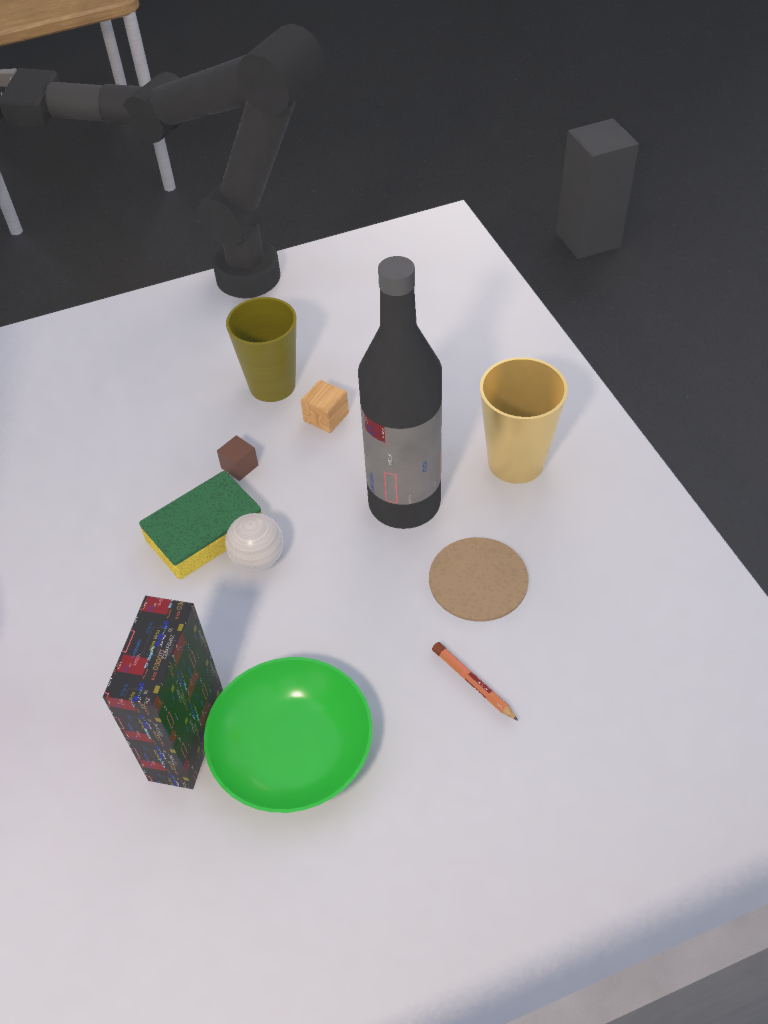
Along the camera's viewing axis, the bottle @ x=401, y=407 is 0.891m out.
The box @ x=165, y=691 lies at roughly 0.764m from the camera.
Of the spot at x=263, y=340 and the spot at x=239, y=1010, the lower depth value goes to the spot at x=239, y=1010.
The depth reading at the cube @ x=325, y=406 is 1.091m.
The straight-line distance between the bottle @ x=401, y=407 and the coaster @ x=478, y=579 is 0.199m.
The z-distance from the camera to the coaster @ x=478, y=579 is 0.984m.
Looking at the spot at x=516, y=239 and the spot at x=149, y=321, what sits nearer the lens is the spot at x=149, y=321.
